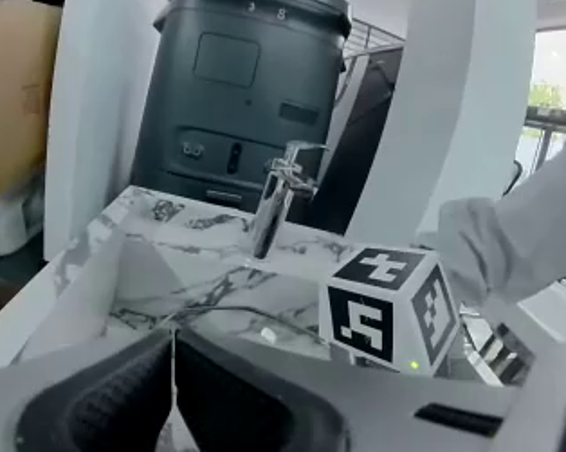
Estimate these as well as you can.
What's the spatial distance between point column 372, row 157 and point column 289, row 177, in cm? Roughly is fine.

70 centimeters

For point column 164, row 226 and point column 237, row 96, which is farther from the camera?

It would be point column 237, row 96.

Point column 289, row 177 or point column 155, row 65: which one is farther away from the camera?

Point column 155, row 65, I'd say.

Which one is closer up, point column 100, row 379 or point column 372, row 157?

The closer one is point column 100, row 379.

Checking: how far is point column 155, row 65 from point column 164, row 226, in cm? Roughly is fine.

approx 52 centimeters

Is point column 274, row 85 nearer than 200 centimeters to the camera or not? Yes or no?

Yes.

